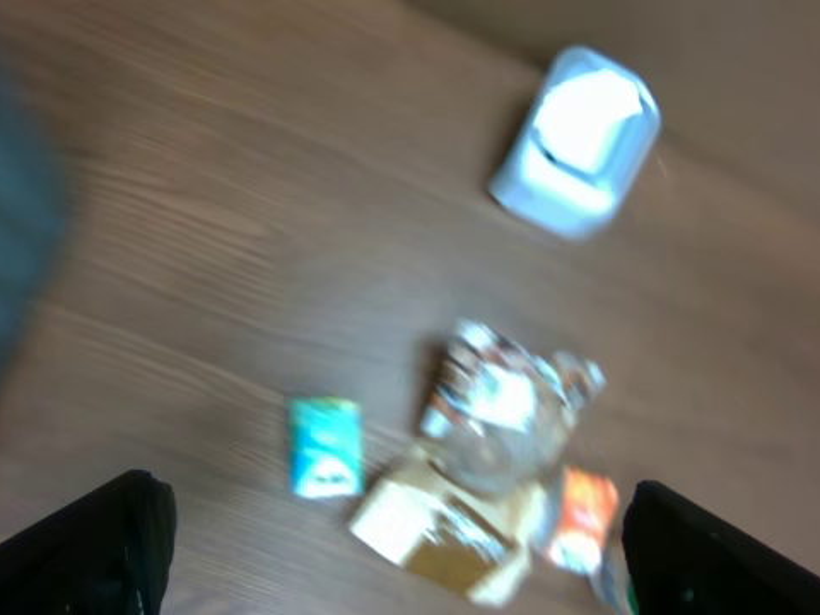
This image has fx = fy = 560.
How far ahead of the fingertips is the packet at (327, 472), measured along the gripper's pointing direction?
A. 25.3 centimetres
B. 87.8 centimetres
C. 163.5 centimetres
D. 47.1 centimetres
A. 25.3 centimetres
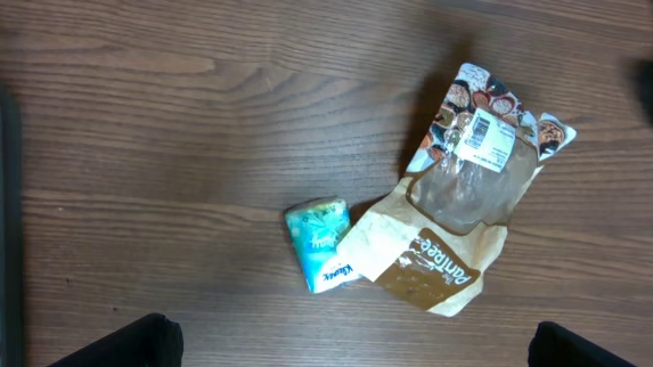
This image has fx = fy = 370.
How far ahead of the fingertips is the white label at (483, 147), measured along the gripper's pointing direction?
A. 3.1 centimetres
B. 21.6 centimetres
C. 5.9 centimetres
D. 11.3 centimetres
B. 21.6 centimetres
